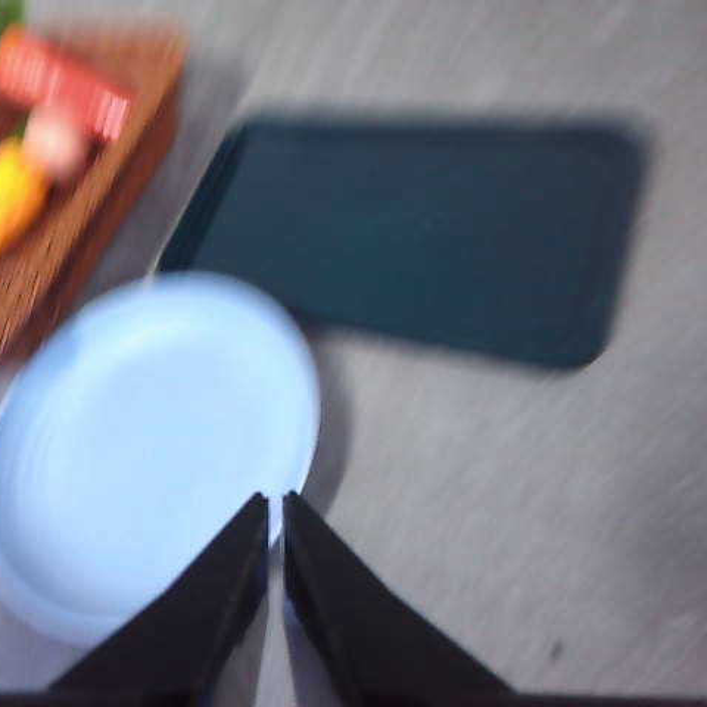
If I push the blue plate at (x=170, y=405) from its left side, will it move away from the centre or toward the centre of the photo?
Toward the centre
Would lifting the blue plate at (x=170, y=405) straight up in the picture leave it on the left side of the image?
Yes
